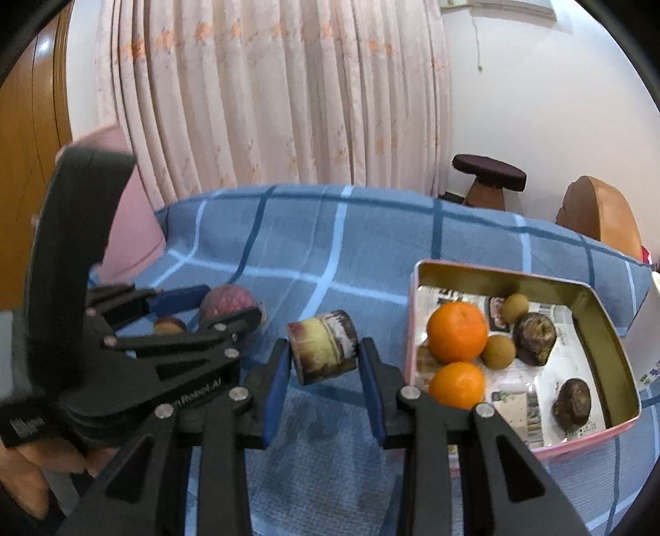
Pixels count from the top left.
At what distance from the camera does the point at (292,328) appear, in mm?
The depth is 116 millimetres.
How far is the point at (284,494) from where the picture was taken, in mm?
Estimated at 105 millimetres.
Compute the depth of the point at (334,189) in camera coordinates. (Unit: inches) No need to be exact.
Somewhere near 11 inches.
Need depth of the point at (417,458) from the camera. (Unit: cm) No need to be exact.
Somewhere near 5 centimetres.
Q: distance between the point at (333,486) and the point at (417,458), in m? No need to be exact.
Looks like 0.09 metres.
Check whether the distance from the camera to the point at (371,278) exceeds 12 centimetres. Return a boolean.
True
